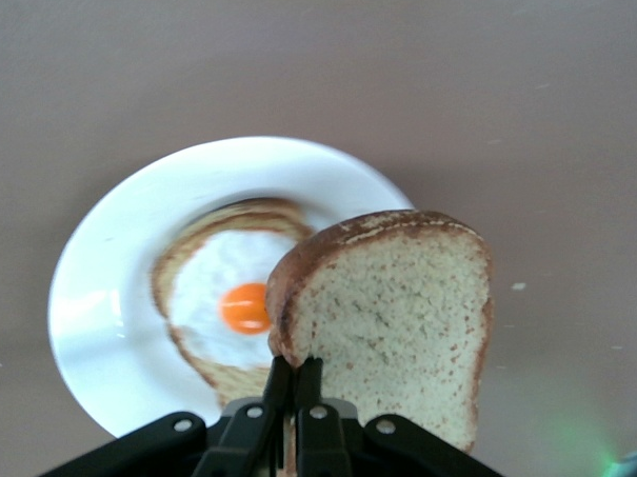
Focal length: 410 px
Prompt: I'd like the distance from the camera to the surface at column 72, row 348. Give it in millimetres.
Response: 222 millimetres

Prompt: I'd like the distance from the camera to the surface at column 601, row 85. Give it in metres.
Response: 0.275 metres

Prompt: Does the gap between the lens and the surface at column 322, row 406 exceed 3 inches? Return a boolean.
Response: true

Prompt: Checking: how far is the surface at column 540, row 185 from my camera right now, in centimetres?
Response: 29.2 centimetres

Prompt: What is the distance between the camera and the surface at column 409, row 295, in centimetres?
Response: 16.1 centimetres

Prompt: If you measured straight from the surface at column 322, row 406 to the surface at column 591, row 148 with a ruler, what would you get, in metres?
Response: 0.286 metres

